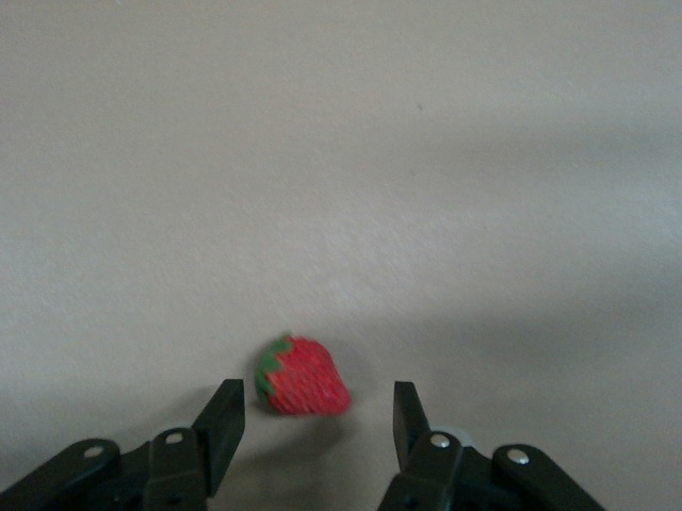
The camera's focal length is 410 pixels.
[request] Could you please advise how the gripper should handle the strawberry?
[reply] Gently, with a light grip
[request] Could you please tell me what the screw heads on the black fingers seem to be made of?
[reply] Shiny metal
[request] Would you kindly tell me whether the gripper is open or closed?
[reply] It is open
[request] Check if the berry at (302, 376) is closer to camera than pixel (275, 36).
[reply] yes
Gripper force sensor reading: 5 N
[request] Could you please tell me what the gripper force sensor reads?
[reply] 5 N
